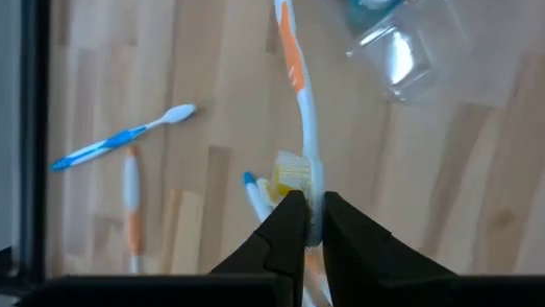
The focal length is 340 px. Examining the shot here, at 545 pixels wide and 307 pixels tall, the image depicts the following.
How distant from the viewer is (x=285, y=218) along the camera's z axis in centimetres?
8.5

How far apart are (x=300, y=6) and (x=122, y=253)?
1.053 ft

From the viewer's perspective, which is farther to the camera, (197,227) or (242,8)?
(197,227)

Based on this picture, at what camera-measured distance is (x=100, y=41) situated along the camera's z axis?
0.343 m

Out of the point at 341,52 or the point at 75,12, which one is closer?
the point at 341,52

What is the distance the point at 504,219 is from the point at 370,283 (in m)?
0.314

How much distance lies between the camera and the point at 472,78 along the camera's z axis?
0.945ft

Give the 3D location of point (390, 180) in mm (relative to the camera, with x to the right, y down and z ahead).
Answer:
(111, 25, 316)

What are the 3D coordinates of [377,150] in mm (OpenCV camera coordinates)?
(99, -3, 313)

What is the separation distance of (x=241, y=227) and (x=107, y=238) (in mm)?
156

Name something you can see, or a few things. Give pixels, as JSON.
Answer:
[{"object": "white-and-orange toothbrush", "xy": [295, 70]}]

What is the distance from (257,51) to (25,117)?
256mm

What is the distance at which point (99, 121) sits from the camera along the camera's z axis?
35.8 cm

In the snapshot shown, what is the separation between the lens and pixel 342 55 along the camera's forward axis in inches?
11.99

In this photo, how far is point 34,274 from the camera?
1.294ft

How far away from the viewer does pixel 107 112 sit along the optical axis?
1.165 feet

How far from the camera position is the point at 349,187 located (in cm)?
32.4
